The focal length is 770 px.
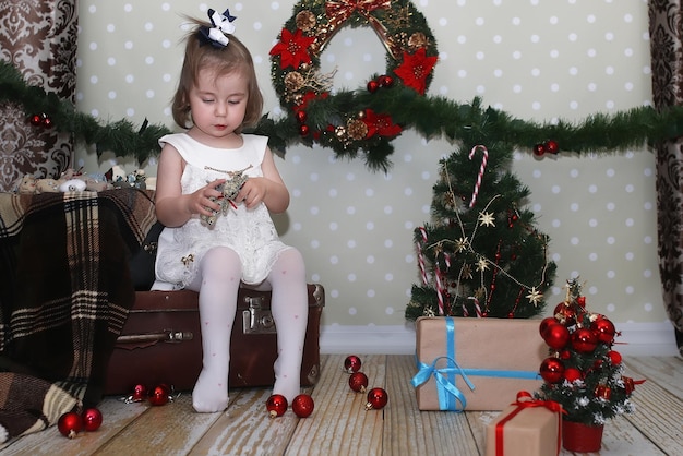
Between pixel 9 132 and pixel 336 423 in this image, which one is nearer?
pixel 336 423

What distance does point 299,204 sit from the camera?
2723 mm

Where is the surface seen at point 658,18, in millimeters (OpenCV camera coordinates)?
(1059, -702, 2582)

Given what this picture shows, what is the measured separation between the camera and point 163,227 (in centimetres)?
219

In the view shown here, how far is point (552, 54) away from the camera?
269cm

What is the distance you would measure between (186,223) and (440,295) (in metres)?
0.77

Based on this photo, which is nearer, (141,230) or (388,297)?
(141,230)

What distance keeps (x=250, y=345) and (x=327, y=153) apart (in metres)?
0.90

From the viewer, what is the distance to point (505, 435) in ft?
4.15

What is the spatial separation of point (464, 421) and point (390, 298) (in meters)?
1.00

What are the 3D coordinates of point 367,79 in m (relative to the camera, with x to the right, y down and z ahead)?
(0.09, -0.51, 2.67)

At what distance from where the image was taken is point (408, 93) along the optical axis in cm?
239

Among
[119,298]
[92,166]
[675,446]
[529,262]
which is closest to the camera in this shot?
[675,446]

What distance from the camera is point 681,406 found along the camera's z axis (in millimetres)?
1884

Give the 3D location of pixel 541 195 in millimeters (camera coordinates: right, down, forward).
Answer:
(698, -112, 2693)

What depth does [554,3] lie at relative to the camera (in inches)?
106

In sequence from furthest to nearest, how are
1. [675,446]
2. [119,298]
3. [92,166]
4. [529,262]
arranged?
[92,166], [529,262], [119,298], [675,446]

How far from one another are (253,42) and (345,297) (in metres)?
0.95

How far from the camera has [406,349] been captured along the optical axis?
269 cm

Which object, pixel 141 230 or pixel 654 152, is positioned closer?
pixel 141 230

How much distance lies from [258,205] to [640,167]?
1.40 meters

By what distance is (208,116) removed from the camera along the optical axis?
209cm

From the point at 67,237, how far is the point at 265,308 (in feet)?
1.75
